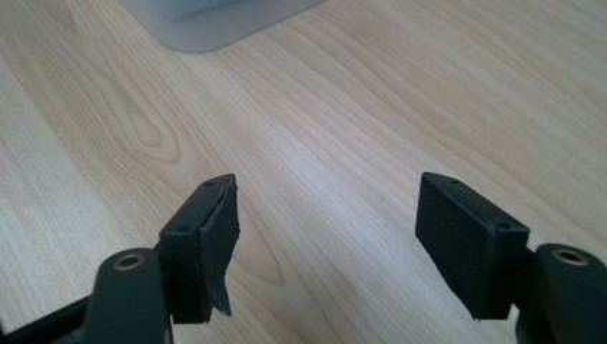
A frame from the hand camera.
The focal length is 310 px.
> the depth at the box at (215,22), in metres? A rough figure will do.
Around 0.20 metres.
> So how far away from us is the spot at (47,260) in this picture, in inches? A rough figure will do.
I'd estimate 5 inches.
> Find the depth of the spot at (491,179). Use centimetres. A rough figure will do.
Maybe 17 centimetres.
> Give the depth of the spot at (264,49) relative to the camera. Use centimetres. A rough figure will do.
The spot at (264,49) sits about 20 centimetres away.
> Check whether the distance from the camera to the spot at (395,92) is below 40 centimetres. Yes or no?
Yes
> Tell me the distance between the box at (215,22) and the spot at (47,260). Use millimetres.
Roughly 161 millimetres in a straight line.
